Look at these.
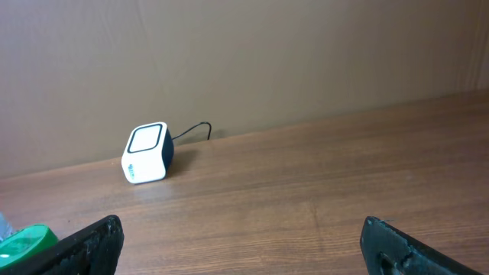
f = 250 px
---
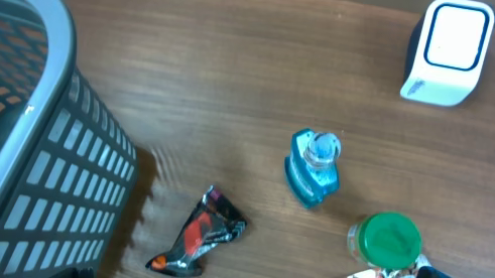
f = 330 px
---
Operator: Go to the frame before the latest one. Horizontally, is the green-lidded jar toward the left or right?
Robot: left
